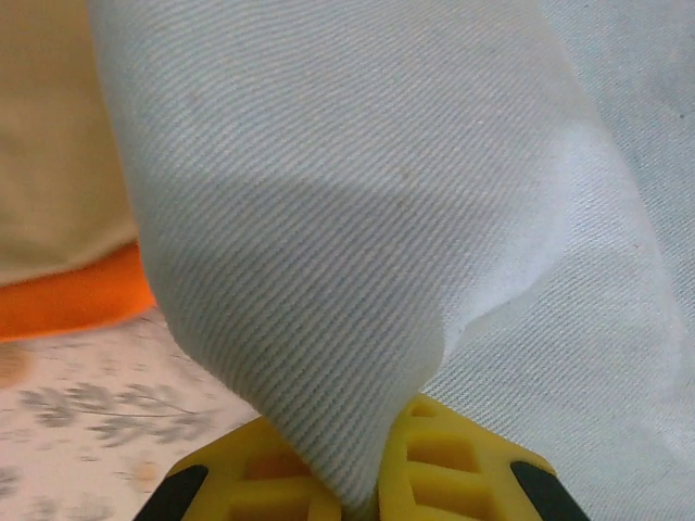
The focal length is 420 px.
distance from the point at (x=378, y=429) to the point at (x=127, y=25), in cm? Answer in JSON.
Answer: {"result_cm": 7.6}
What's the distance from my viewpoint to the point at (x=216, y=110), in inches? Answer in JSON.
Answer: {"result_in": 2.7}
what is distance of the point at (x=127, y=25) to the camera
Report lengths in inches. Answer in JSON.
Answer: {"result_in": 2.7}
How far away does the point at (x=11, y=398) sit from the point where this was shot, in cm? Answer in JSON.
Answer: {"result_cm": 24.1}
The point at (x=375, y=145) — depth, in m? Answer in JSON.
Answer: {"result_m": 0.085}
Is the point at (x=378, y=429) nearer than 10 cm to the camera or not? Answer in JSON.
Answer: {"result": true}
